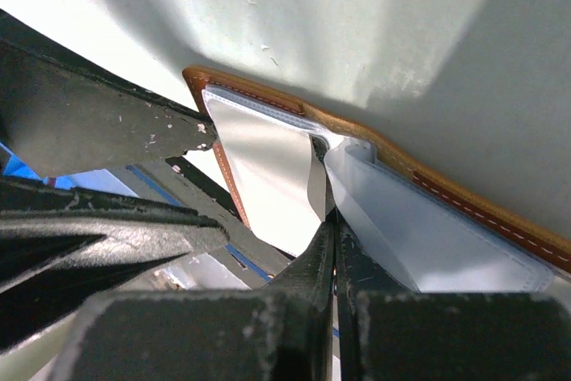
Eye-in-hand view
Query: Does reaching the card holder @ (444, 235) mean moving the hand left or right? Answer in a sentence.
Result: To bring the tool in line with the card holder @ (444, 235), nudge it right.
